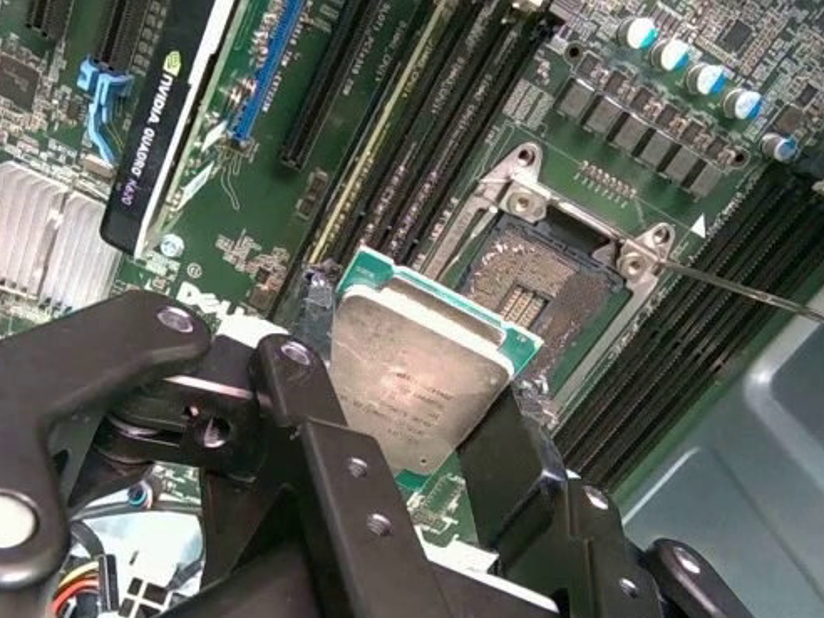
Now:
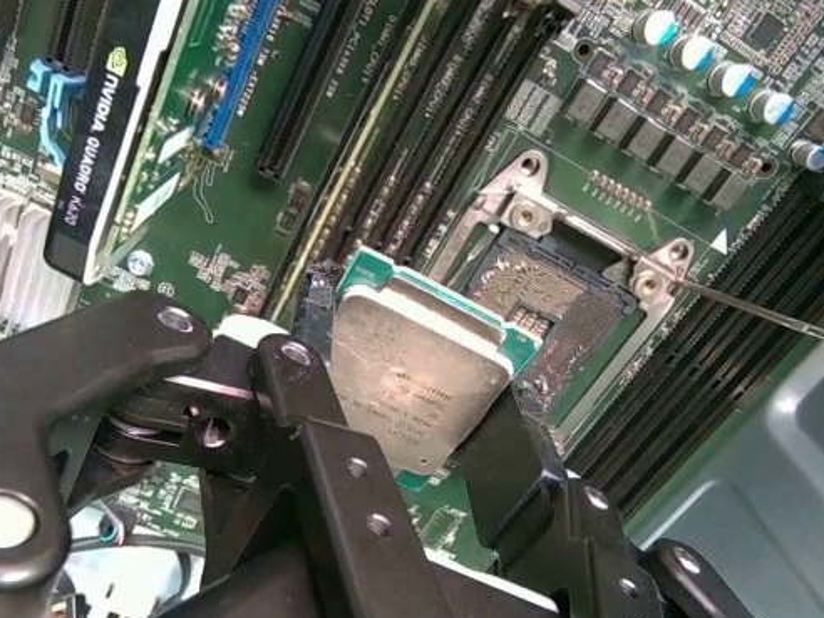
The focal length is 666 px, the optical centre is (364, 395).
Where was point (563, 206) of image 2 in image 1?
[556, 194]
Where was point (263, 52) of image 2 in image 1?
[287, 54]
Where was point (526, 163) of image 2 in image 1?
[522, 154]
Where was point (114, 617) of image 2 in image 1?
[138, 582]
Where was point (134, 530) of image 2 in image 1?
[160, 496]
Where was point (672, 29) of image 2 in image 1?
[652, 34]
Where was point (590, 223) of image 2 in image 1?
[581, 209]
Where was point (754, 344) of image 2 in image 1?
[731, 319]
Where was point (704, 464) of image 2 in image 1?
[687, 433]
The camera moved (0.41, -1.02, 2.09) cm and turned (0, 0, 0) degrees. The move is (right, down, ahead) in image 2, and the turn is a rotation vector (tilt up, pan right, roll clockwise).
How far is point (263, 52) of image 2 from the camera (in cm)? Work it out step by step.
In image 1: (287, 54)
Lens distortion: small
Without the rotation = (287, 54) rotated by (0, 0, 0) degrees = (287, 54)
Parallax in x = 287 - 263 = 24 px
Pixels from centre = 287 - 364 = -77 px
Depth = (focal length * move right - pixels from centre * move ahead) / parallax = (666 * 0.41 - (-77) * 2.09) / 24 = (273.06 - (-160.93)) / 24 = 433.99 / 24 = 18.1 cm
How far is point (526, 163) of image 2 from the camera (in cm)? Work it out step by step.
In image 1: (522, 154)
Lens distortion: small
Without the rotation = (522, 154) rotated by (0, 0, 0) degrees = (522, 154)
Parallax in y = 154 - 163 = -9 px, too small to triangulate
Estimated depth: about 19.4 cm
